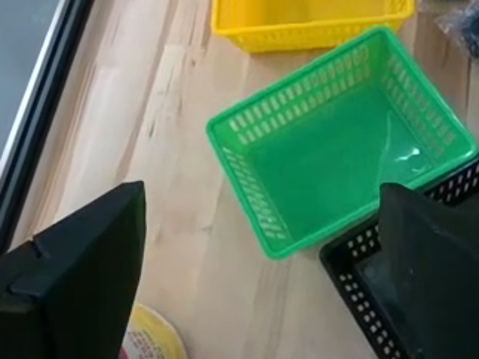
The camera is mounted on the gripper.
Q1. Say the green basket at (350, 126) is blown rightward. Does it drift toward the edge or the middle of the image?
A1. The edge

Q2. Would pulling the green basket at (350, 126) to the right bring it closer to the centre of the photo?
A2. No

